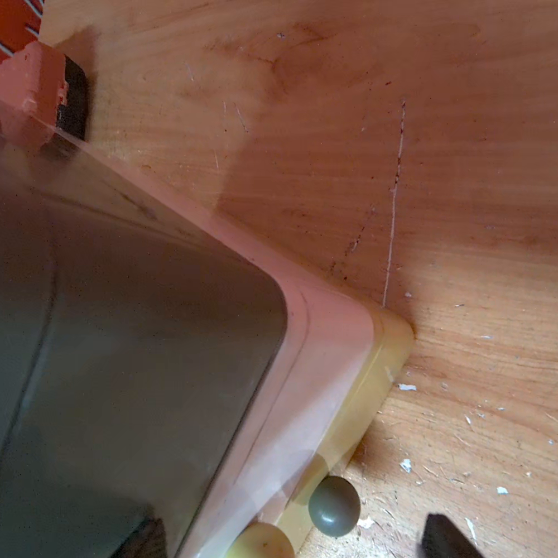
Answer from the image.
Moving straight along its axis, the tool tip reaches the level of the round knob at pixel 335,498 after 8 centimeters.
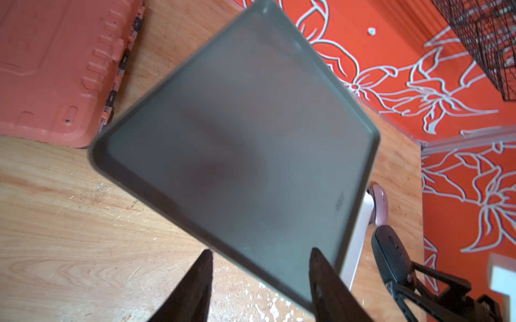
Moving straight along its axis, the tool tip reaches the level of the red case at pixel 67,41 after 20 centimeters.
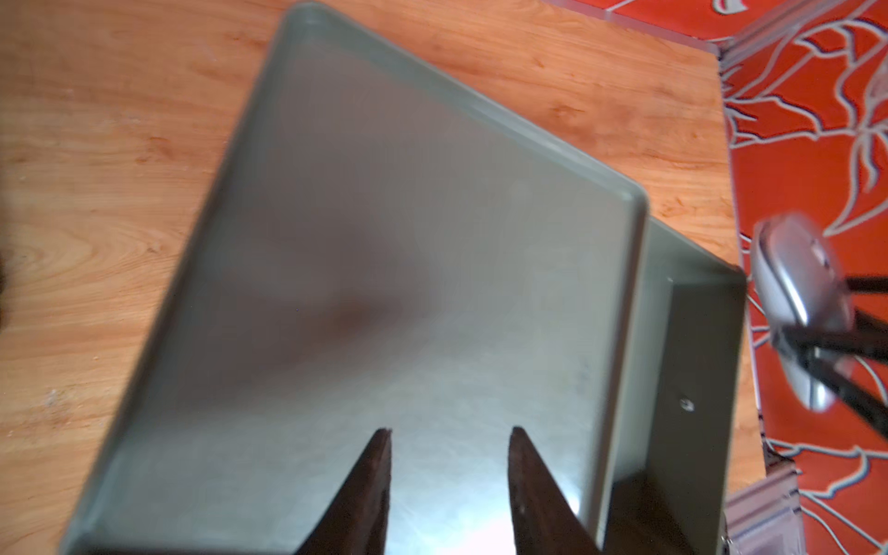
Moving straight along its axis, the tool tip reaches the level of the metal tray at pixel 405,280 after 6 centimeters.
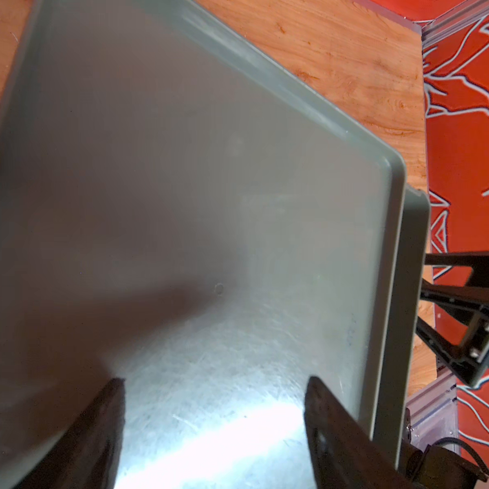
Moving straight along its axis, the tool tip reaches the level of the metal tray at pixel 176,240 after 4 centimeters.
